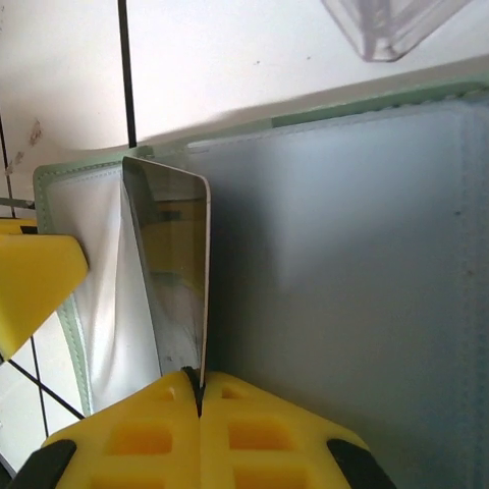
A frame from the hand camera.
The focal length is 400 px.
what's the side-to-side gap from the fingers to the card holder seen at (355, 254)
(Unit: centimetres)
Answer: 3 cm to the right.
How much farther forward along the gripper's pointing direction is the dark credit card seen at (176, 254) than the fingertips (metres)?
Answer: 0.02 m.
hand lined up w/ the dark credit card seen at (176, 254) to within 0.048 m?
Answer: Yep.
